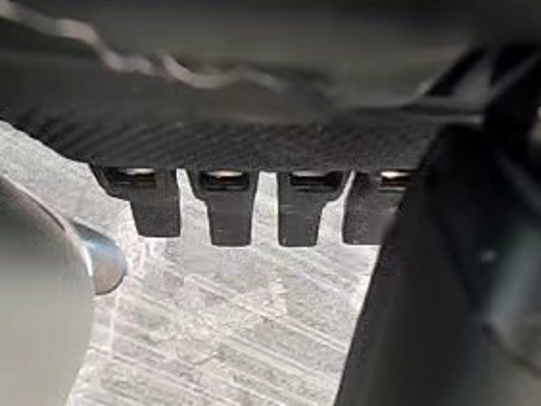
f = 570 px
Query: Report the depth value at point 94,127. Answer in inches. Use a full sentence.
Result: Along the camera's viewing axis, point 94,127 is 2.8 inches out.
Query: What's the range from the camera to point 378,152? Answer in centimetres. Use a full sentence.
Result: Point 378,152 appears at a camera distance of 7.6 centimetres.
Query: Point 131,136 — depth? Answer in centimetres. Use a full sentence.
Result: Point 131,136 lies at roughly 7.9 centimetres from the camera.
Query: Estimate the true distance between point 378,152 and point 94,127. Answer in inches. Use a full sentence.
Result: The straight-line distance between point 378,152 and point 94,127 is 1.4 inches.
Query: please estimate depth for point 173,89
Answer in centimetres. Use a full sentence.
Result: Along the camera's viewing axis, point 173,89 is 5.8 centimetres out.
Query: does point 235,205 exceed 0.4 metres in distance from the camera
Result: nope
